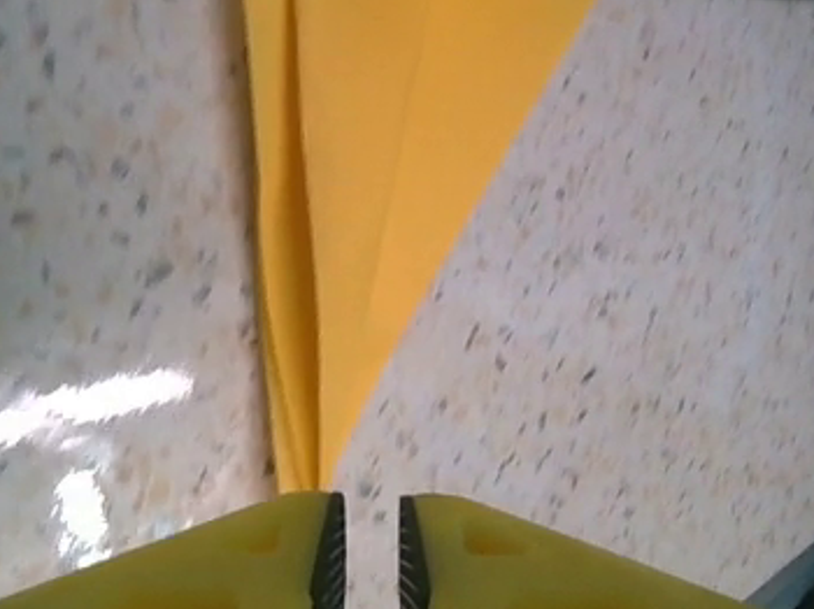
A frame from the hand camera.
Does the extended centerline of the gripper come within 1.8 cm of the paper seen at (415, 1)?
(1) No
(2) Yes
1
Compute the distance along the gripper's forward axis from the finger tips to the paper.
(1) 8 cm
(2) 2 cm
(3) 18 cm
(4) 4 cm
1
